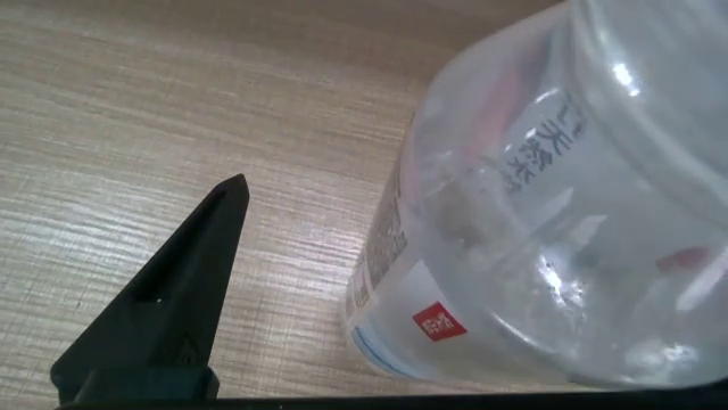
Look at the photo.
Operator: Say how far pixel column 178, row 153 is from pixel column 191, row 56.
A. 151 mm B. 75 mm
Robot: B. 75 mm
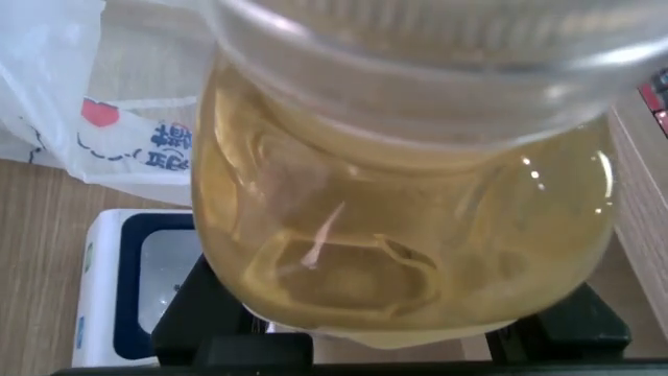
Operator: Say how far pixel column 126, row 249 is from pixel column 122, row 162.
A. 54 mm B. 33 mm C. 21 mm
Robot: A. 54 mm
